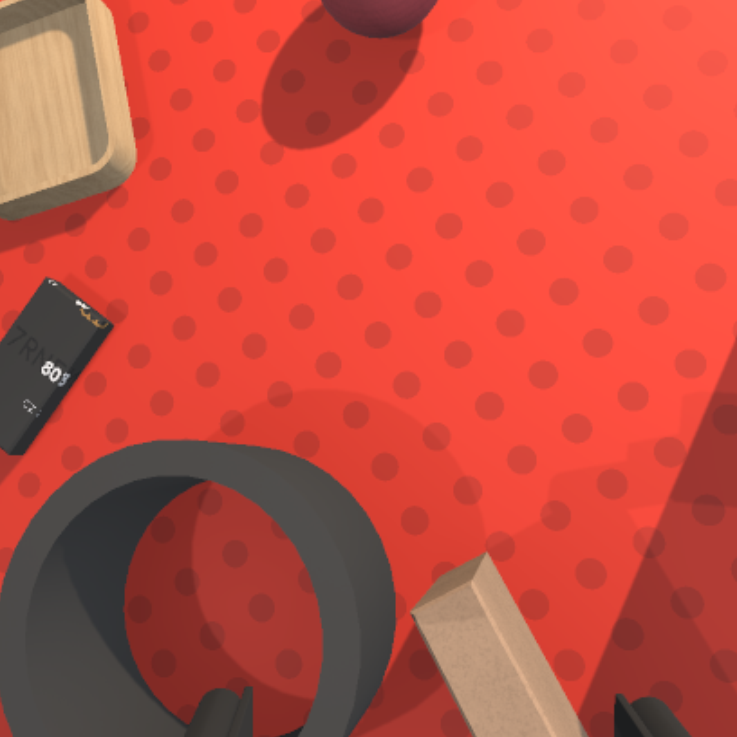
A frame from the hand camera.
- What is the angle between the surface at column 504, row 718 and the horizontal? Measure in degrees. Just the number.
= 0
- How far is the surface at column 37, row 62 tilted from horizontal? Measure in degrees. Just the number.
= 0
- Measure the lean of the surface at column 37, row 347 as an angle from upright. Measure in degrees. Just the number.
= 90
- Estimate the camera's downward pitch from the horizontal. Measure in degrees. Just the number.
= 76
